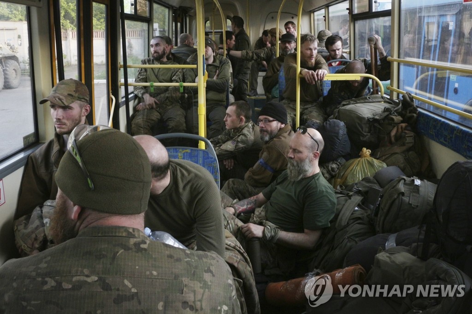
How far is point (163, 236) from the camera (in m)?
1.572
